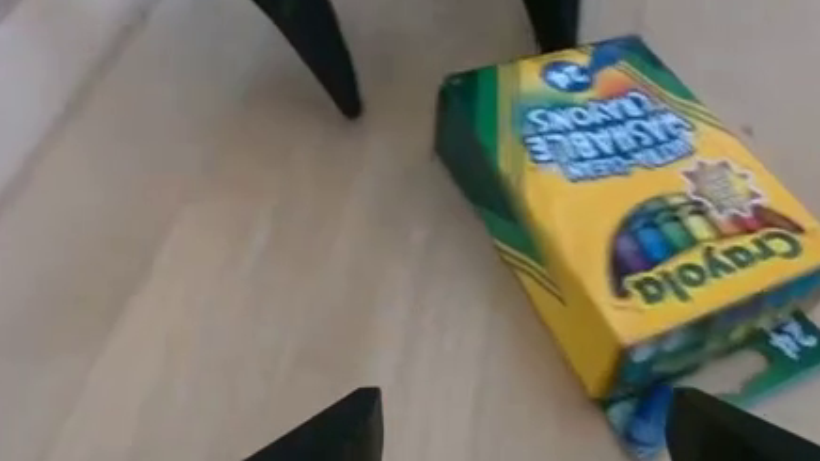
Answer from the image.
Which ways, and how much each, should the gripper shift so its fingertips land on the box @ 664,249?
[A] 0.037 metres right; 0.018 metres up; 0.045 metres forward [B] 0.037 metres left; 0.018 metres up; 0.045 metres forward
A
